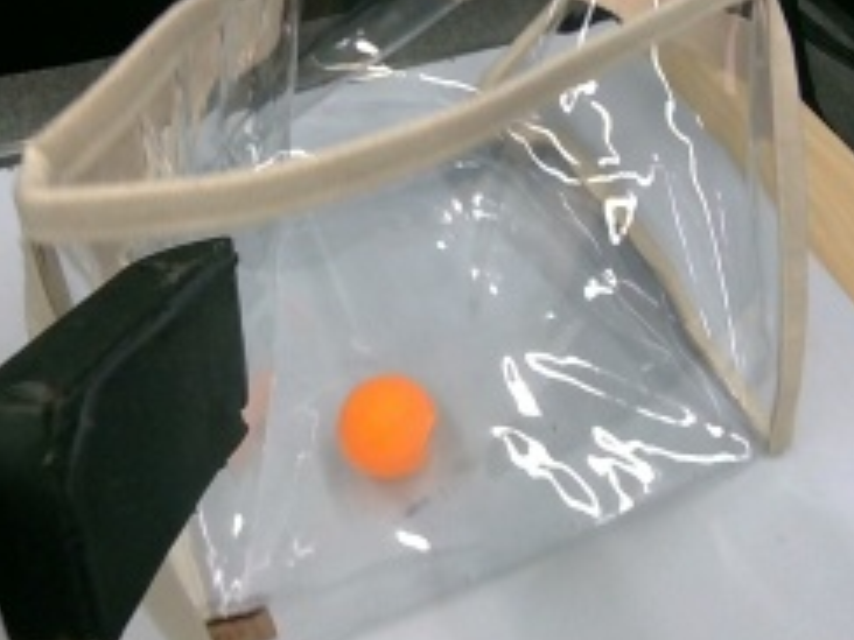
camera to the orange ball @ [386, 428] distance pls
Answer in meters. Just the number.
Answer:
0.319
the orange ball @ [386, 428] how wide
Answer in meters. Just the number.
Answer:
0.040
